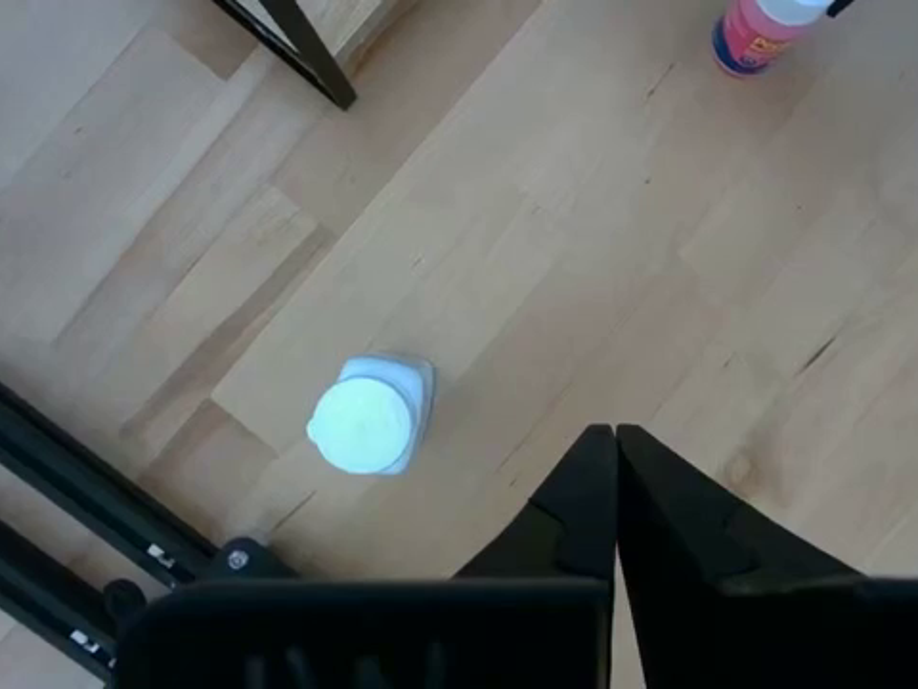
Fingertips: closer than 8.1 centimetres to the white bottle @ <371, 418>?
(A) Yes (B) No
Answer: B
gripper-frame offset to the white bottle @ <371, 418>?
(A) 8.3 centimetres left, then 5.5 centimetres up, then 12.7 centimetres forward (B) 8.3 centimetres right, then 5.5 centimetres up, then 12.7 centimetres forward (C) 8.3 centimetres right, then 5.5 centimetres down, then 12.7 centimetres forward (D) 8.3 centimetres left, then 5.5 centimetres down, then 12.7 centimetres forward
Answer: D
